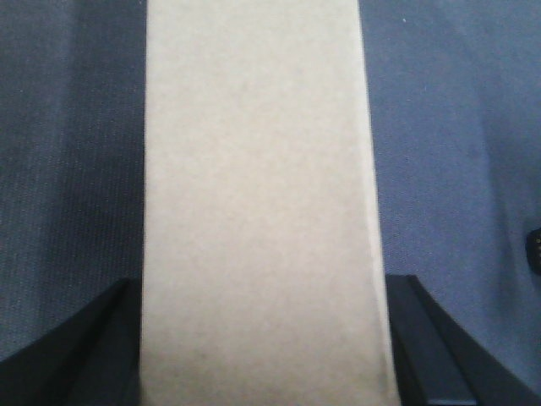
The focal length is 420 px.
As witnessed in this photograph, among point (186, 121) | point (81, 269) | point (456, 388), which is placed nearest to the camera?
point (456, 388)

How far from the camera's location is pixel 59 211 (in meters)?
0.259

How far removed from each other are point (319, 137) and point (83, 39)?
0.271 metres

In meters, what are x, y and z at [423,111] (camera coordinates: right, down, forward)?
(0.155, -0.070, 0.402)

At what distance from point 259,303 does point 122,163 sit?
0.749ft

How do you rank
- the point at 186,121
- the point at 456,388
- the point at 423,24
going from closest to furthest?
the point at 456,388 < the point at 186,121 < the point at 423,24

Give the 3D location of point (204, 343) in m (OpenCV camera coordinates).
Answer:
(-0.010, 0.029, 0.075)

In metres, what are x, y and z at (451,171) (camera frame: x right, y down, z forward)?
(0.177, -0.012, 0.394)

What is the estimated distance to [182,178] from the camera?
8.2 centimetres

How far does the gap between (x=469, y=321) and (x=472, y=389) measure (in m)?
0.334

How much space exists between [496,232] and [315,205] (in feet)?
1.243

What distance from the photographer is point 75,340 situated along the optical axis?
0.073m

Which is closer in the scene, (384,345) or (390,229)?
(384,345)

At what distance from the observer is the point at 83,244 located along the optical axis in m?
0.259

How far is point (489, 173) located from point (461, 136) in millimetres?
45

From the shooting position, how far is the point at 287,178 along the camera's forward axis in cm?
8.1

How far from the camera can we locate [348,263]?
0.077 m

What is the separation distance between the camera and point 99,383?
70 mm

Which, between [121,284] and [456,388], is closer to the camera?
[456,388]

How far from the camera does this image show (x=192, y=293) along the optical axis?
0.077 metres

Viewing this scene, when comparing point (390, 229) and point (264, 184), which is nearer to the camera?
point (264, 184)

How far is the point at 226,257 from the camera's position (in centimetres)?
7.8
